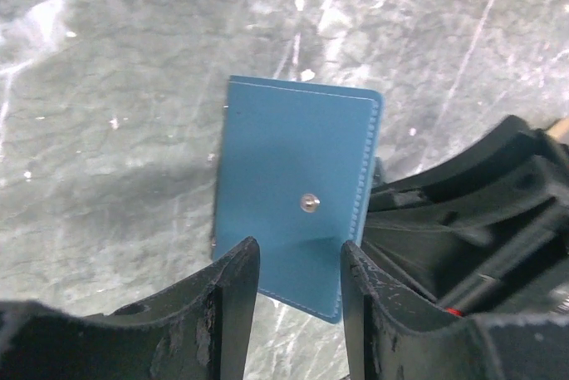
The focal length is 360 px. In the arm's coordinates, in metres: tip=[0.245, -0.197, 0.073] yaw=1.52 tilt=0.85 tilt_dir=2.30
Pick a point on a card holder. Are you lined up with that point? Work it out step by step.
Card holder: at (301, 126)
Going straight down, the gripper lands at: (256, 219)
Gap right in the image ≈ 0.016 m
Gap up in the image ≈ 0.045 m
Image right, in the arm's axes = (cos(yaw), sin(yaw)) = (cos(1.52), sin(1.52)) = (0.051, 0.999)
Image up, in the arm's axes = (-sin(yaw), cos(yaw)) = (-0.999, 0.051)
Move = gap right × image right + gap up × image up = 0.016 × (0.051, 0.999) + 0.045 × (-0.999, 0.051) = (-0.044, 0.018) m
Target = tip + move = (0.245, -0.197) + (-0.044, 0.018) = (0.201, -0.179) m
Distance to move = √((-0.044)² + 0.018²) = 0.048 m
Lined up (within 0.02 m)? 0.048 ≥ 0.02, so no
